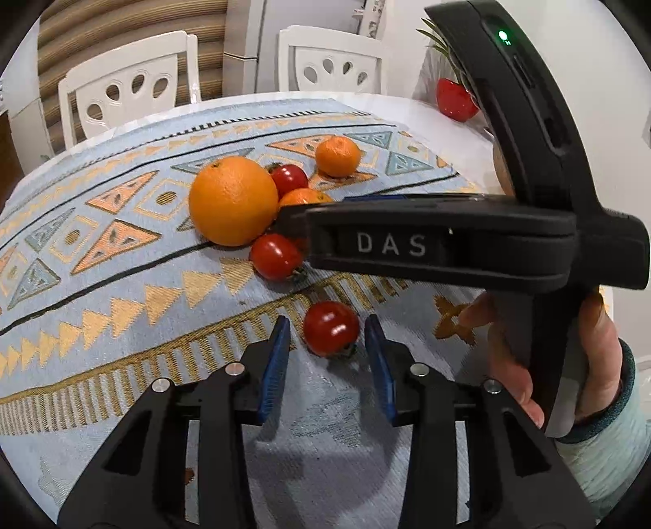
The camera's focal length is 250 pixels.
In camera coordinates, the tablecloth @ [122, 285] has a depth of 125mm.
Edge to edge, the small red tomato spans 29mm.
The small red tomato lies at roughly 117mm from the camera.
